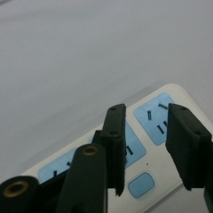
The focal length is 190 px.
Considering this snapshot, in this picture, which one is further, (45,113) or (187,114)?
(45,113)

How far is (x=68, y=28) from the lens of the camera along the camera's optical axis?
0.756 feet

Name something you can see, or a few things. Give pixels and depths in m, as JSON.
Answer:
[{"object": "small blue button", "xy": [141, 184], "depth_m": 0.137}]

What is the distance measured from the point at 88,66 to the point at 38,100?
0.061 metres

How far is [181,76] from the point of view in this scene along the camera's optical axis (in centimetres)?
19.6

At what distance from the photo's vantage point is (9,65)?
0.219 meters

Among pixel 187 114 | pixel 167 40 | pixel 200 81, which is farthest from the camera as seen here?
pixel 167 40

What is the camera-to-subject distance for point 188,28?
0.714 feet

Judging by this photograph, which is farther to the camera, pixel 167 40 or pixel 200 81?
pixel 167 40

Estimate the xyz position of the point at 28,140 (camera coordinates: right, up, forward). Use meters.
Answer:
(-0.071, -0.032, 0.188)

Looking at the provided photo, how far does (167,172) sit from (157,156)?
0.044 feet

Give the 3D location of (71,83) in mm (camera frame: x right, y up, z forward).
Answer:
(-35, 23, 205)

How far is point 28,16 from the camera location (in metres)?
0.242

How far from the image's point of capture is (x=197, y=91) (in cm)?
18.9

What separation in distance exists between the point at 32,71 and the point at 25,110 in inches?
1.71

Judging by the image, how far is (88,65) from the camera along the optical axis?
21.1 cm

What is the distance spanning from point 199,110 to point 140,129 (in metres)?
0.052

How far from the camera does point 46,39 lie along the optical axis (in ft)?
0.747
